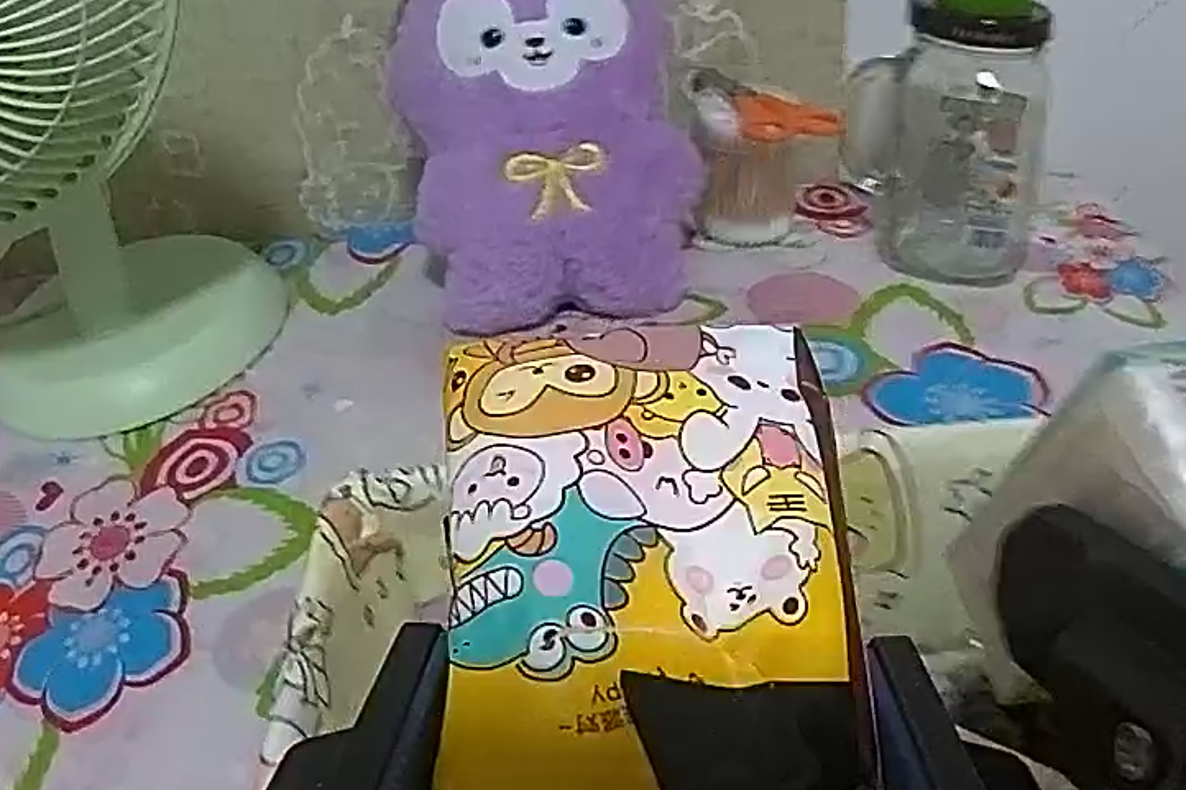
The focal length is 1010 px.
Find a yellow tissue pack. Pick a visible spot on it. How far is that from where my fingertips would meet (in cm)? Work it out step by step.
Where the fingertips would meet: pixel (645, 653), depth ~ 13.1 cm
Yellow tissue pack: pixel (659, 721), depth ~ 9.8 cm
Ahead = object depth - fingertip depth = 9.8 - 13.1 = -3.3 cm
Right of the fingertips ~ 0.1 cm
Down from the fingertips ~ -0.2 cm
Total distance = sqrt(ahead**2 + right**2 + down**2) = sqrt((-3.3)**2 + 0.1**2 + (-0.2)**2) = 3.3 cm
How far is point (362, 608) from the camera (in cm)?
22.8
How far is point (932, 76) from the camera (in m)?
0.451
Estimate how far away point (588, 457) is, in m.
0.119
